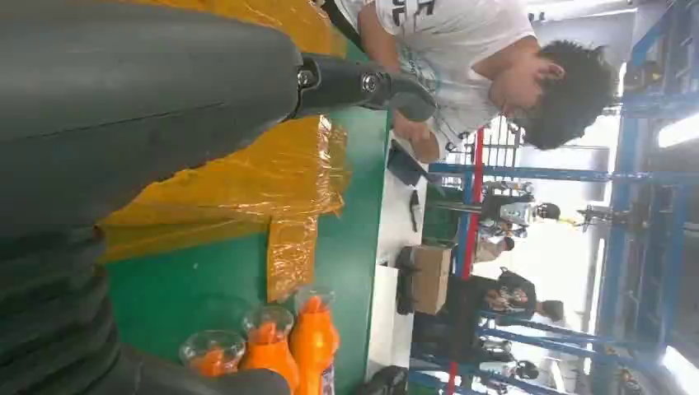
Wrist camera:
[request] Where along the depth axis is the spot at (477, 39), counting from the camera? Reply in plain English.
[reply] 73.4 centimetres or so.
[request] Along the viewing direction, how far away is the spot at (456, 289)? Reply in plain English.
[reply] I'd estimate 185.3 centimetres.
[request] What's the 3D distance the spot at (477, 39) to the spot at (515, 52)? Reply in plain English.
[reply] About 8.8 centimetres, straight-line.
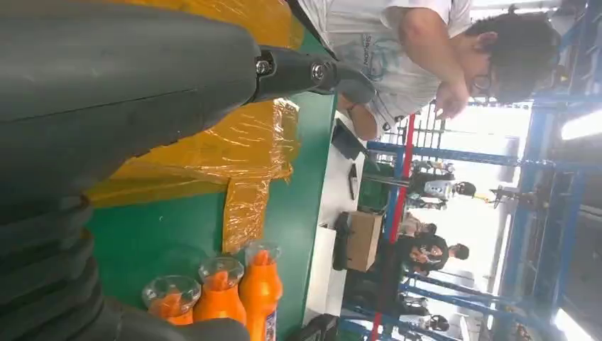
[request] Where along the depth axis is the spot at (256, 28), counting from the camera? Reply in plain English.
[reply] 46.0 centimetres or so.
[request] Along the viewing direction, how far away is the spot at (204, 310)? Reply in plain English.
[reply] I'd estimate 38.2 centimetres.
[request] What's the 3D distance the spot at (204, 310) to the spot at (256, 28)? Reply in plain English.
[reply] About 40.6 centimetres, straight-line.
